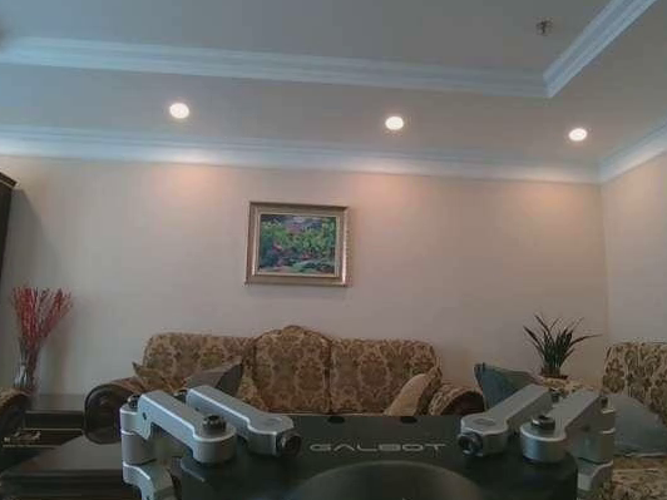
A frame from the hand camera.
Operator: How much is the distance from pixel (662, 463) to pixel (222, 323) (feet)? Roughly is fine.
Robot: Approximately 9 ft
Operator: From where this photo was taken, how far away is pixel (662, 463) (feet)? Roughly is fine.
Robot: Approximately 6 ft
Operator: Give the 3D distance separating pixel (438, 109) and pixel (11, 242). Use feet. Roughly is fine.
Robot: Approximately 10 ft
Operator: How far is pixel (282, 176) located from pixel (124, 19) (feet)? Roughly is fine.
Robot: Approximately 5 ft
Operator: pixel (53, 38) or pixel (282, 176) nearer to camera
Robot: Pixel (53, 38)
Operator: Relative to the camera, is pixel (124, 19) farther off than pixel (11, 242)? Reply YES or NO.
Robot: NO
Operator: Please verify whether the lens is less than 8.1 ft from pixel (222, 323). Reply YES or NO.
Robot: NO
